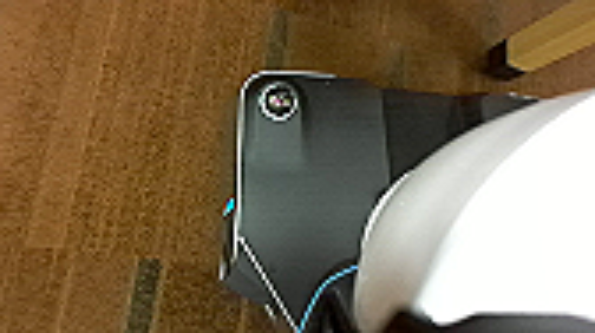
What's the distance to pixel (86, 214) from the camera position? Reply in plain English. -> From the lens, pixel (86, 214) is about 64.6 cm away.
What is the depth value of pixel (15, 54)? Reply in plain English. -> Pixel (15, 54) appears at a camera distance of 64.9 cm.
Where along the depth axis is pixel (231, 58), counting from the camera? Reply in plain English. -> The range from the camera to pixel (231, 58) is 74.5 cm.
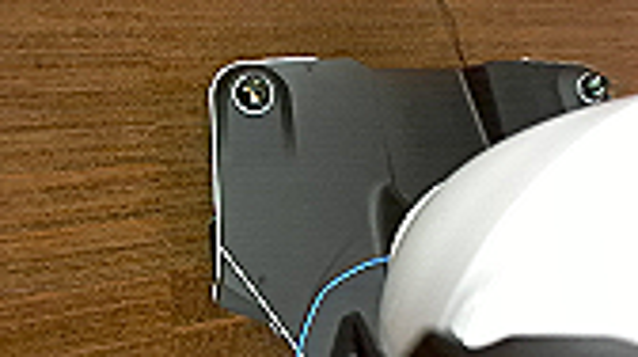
What's the distance to pixel (366, 93) from the camera position? Reply in plain English. -> From the lens, pixel (366, 93) is about 49.2 cm away.
What is the depth value of pixel (157, 176)? Reply in plain English. -> Pixel (157, 176) appears at a camera distance of 66.8 cm.
Where along the depth axis is pixel (301, 36), counting from the camera? Reply in plain English. -> The range from the camera to pixel (301, 36) is 77.1 cm.
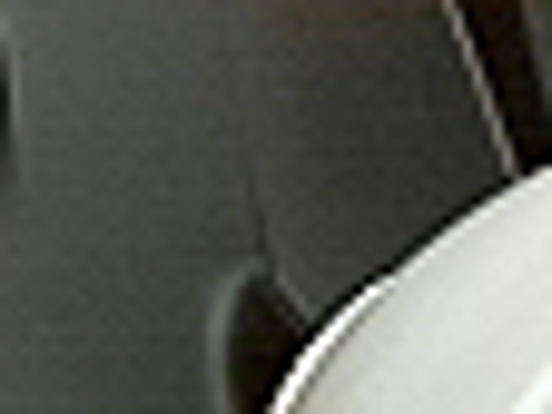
What's the distance to pixel (251, 290) from the camera position? Reply in plain English. -> From the lens, pixel (251, 290) is about 45.1 cm away.
What is the depth value of pixel (73, 202)? Reply in plain English. -> Pixel (73, 202) appears at a camera distance of 42.8 cm.
Where along the depth axis is pixel (369, 113), counting from the camera? Reply in plain English. -> The range from the camera to pixel (369, 113) is 55.0 cm.
